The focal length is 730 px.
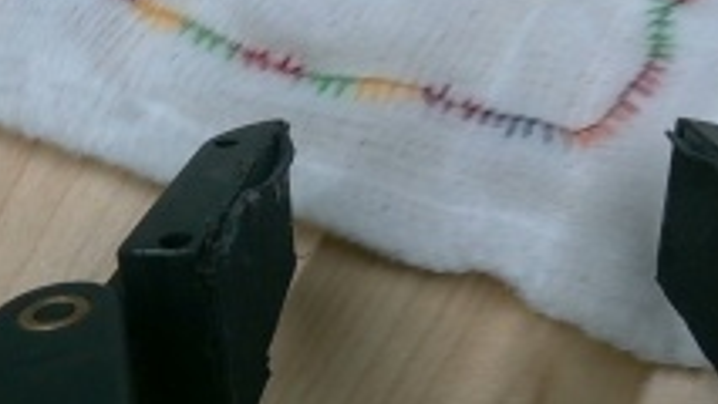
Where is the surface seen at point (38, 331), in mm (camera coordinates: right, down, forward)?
(-29, 12, 69)

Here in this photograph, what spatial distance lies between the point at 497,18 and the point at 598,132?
0.03 m

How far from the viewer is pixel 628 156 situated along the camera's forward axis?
0.12 metres

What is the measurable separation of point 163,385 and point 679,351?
74 millimetres

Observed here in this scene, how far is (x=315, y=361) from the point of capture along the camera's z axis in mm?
107

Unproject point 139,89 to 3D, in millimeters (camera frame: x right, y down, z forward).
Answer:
(-36, -19, 124)

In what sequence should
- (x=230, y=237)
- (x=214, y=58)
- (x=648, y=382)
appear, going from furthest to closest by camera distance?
(x=214, y=58), (x=648, y=382), (x=230, y=237)

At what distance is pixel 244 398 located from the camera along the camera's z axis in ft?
0.26

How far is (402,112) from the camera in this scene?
0.397 feet

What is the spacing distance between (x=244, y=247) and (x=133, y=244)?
11 millimetres

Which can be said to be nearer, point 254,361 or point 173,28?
point 254,361

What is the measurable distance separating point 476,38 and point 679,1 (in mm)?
39

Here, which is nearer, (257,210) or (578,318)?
(257,210)

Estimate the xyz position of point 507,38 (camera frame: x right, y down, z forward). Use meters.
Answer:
(0.026, -0.029, 0.126)

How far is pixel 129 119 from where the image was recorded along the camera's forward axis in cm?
12.2

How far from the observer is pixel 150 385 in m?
0.07

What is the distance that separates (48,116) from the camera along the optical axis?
4.81 inches

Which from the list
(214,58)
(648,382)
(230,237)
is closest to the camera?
(230,237)

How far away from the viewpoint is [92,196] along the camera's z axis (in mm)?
117

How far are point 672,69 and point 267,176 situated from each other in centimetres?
7.6

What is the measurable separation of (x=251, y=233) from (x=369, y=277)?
1.33 inches

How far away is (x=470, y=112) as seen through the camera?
0.396ft

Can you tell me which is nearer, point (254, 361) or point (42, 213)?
point (254, 361)
